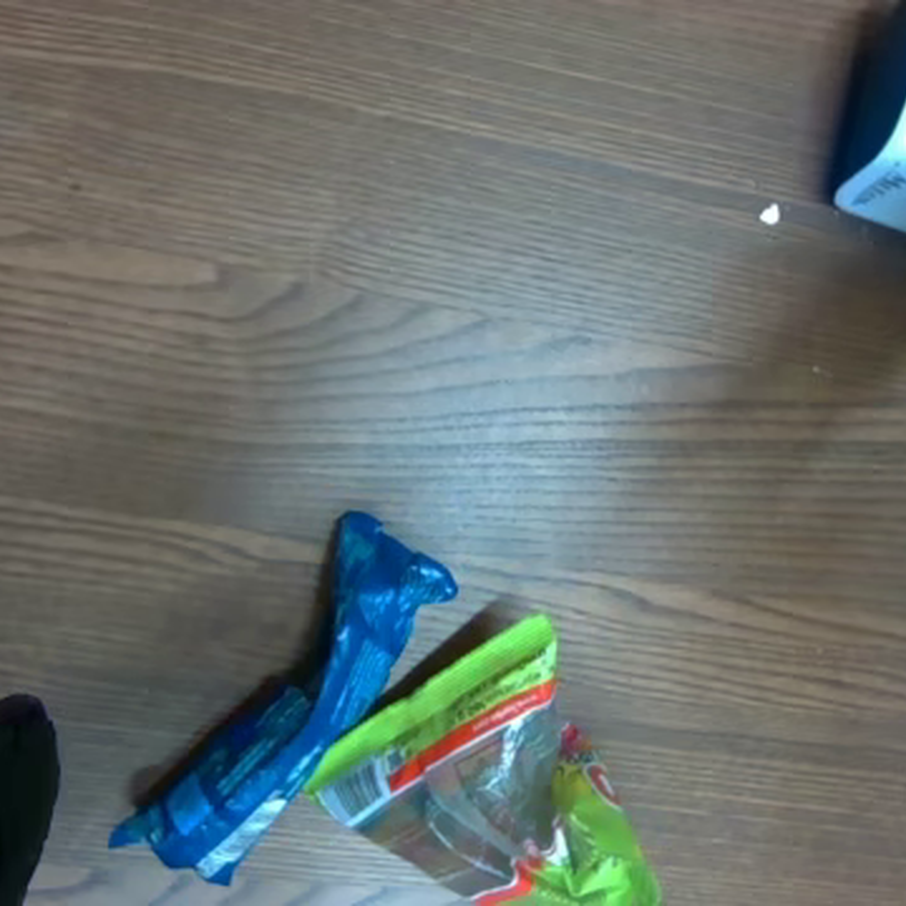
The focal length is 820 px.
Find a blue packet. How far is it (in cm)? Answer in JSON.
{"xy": [215, 809], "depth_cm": 34.1}
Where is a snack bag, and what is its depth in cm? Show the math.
Position in the image: (461, 778)
Edge pixels: (383, 847), (598, 759)
Size in pixels = sqrt((598 - 383)^2 + (847 - 759)^2) = 232 px
Actual size: about 10.7 cm
Distance = focal length * actual size / size in pixels = 820 * 10.7 / 232 = 37.8 cm
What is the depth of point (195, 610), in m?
0.38
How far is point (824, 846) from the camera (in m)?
0.43
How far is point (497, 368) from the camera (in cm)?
40.8
